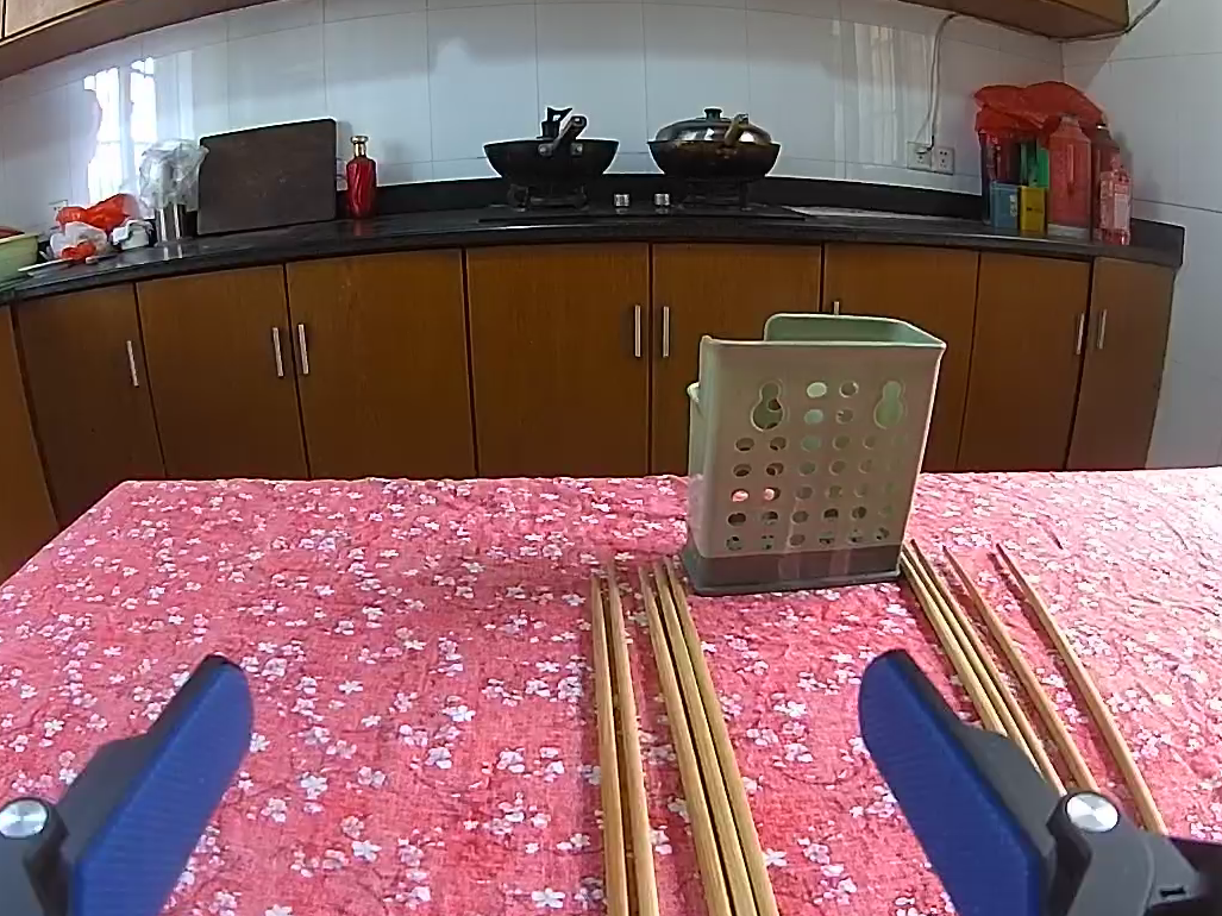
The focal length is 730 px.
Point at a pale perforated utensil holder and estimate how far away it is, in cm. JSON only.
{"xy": [810, 416], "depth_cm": 36.5}
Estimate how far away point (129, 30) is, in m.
1.64
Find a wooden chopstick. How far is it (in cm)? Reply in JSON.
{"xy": [705, 684], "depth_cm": 32.0}
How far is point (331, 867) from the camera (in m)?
0.23
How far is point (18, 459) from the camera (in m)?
1.46
